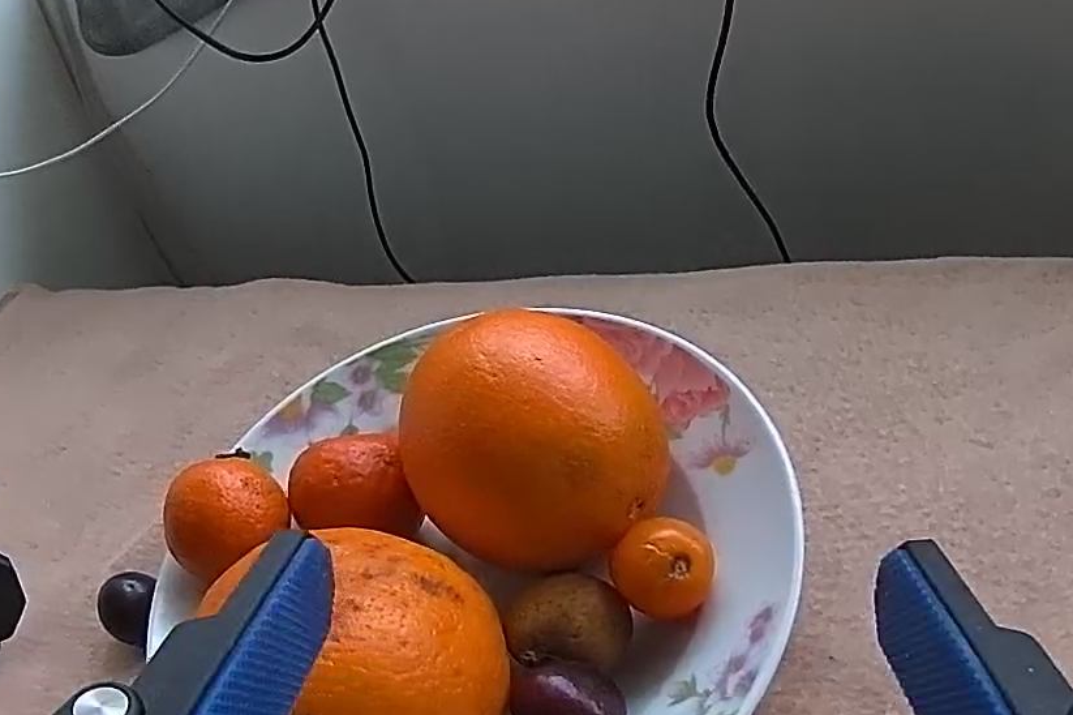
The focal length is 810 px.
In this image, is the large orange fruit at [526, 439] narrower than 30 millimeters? No.
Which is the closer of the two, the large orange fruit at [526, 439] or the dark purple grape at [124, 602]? The large orange fruit.
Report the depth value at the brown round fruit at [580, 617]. About 174 millimeters.
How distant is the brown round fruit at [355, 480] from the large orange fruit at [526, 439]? About 60 millimeters.
